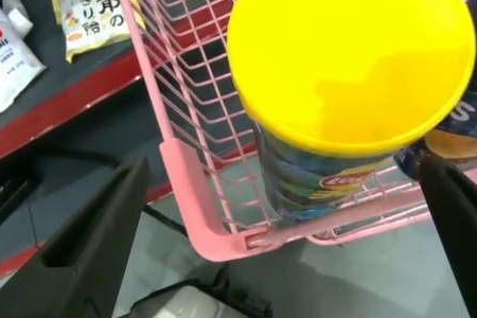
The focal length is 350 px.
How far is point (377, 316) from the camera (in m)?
0.743
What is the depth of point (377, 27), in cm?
9.6
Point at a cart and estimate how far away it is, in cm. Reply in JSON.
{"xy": [177, 15], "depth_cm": 45.7}
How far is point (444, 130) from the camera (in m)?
0.188
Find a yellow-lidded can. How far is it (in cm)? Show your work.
Position in the image: (352, 56)
Edge pixels: (244, 103), (455, 103)
Size in pixels = 455 - 244 = 211 px
Real size ~ 5.7 cm
Depth = focal length * real size / size in pixels = 350 * 5.7 / 211 = 9.5 cm
